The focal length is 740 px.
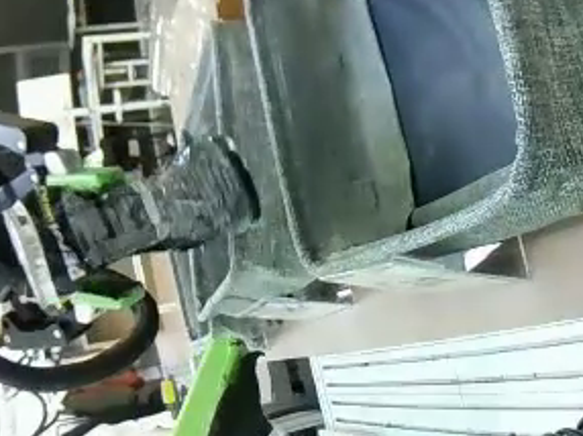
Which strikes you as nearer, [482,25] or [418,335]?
[482,25]

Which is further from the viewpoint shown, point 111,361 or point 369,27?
point 369,27

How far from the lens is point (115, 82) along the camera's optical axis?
5677mm

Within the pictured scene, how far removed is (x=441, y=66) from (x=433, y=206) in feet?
0.30

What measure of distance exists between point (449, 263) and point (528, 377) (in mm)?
297

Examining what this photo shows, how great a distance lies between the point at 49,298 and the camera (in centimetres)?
39.4

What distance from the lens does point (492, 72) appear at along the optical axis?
386 millimetres

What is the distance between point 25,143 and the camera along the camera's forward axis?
1.251ft

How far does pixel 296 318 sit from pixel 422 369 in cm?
17.5

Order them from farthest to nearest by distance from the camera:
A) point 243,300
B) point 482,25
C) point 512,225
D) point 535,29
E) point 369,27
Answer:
point 243,300 > point 369,27 > point 482,25 > point 512,225 > point 535,29

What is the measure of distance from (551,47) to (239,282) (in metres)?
0.38

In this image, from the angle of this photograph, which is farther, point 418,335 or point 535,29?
point 418,335

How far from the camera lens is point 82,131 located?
18.565 feet

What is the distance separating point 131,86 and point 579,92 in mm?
5671

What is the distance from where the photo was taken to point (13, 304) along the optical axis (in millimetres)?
428

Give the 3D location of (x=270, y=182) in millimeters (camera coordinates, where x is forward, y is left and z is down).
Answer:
(561, 16, -27)

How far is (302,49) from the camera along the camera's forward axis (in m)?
0.53

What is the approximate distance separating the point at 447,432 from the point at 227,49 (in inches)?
20.13

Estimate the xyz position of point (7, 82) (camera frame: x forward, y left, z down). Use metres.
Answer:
(5.778, 2.379, -1.052)

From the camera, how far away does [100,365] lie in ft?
1.42

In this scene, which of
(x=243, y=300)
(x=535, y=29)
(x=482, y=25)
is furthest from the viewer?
(x=243, y=300)

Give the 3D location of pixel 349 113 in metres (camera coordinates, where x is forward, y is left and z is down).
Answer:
(0.535, -0.042, -0.076)

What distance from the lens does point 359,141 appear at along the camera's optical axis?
53.2cm
